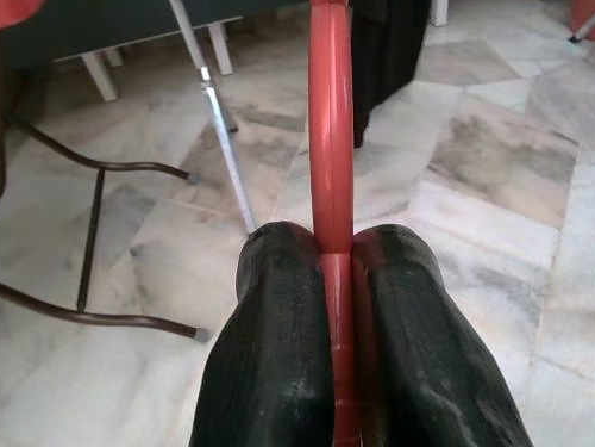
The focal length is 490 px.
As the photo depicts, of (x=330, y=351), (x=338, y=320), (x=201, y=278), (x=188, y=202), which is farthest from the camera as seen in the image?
(x=188, y=202)

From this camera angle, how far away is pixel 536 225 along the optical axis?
996mm

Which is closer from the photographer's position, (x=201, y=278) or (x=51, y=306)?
(x=51, y=306)

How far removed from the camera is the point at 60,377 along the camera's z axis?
0.919 metres

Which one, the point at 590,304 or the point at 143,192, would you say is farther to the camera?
the point at 143,192

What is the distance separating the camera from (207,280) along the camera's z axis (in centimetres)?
101.8

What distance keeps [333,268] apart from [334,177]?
0.058ft

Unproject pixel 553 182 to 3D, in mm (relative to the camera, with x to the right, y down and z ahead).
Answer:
(568, -90, 1067)

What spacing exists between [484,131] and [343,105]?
1.229 meters

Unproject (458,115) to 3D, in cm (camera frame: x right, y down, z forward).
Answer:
(42.7, -28.7, 127.6)

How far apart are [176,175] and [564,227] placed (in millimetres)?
879

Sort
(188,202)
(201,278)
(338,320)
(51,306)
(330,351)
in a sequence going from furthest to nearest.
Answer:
(188,202) → (201,278) → (51,306) → (338,320) → (330,351)

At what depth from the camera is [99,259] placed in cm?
111.0

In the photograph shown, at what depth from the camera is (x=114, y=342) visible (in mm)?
950

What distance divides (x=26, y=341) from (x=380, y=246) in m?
1.086

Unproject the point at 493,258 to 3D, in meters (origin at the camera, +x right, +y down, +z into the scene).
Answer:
(0.388, 0.068, 0.960)

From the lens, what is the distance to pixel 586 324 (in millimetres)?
845

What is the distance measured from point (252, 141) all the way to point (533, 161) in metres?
0.707

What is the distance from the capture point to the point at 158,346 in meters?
0.932

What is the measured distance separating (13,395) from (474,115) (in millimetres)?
1214

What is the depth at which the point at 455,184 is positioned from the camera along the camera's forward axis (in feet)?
3.631

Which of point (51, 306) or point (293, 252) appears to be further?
point (51, 306)

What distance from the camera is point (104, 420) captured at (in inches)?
33.57
